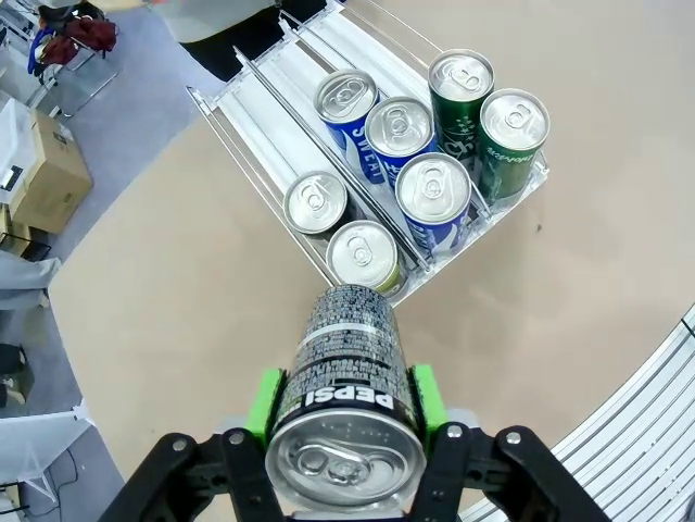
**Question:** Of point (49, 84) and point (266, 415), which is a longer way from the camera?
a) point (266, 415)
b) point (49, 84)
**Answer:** b

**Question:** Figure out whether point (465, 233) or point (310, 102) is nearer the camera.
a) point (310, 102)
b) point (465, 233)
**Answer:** b

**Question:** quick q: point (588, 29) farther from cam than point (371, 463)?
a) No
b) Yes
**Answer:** b

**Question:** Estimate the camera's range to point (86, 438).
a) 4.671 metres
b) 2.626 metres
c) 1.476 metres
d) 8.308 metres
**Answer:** c

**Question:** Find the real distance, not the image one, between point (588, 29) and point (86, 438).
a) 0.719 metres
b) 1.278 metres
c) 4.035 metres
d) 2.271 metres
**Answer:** d

